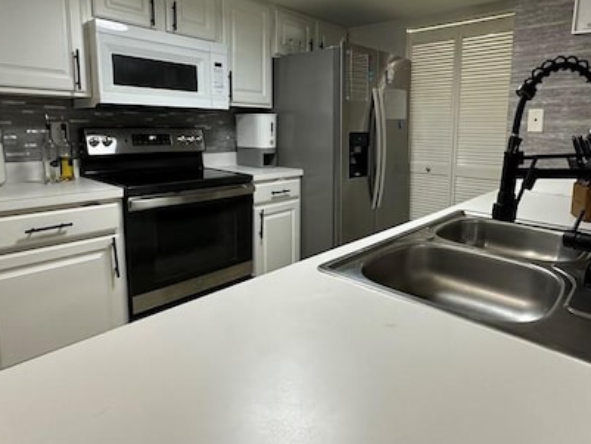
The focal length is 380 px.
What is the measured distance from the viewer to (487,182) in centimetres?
271

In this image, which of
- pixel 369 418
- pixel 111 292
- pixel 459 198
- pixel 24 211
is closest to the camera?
pixel 369 418

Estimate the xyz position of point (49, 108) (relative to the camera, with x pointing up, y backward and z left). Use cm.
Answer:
(64, -215, 131)

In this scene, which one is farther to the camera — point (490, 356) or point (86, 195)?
point (86, 195)

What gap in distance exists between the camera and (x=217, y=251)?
90.1 inches

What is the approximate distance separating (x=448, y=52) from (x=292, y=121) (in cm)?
139

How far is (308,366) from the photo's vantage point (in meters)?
0.50

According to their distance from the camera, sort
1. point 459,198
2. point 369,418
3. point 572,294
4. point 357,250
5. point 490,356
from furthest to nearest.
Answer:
point 459,198, point 357,250, point 572,294, point 490,356, point 369,418

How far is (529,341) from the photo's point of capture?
526mm

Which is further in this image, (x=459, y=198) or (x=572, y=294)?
(x=459, y=198)

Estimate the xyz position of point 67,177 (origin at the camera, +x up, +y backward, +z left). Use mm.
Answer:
(255, -2130, 1183)

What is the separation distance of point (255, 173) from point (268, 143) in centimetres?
33

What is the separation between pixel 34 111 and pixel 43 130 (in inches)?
4.1

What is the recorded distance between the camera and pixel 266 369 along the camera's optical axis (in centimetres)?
50

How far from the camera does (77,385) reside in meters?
0.50

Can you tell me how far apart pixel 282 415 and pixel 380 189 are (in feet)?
8.18

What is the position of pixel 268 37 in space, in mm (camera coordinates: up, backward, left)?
(1370, -2662, 182)

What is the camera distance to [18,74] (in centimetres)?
179

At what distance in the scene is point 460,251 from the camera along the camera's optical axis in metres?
0.95

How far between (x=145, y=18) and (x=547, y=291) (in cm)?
232

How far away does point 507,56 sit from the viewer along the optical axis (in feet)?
7.94

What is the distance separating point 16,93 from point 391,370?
82.8 inches
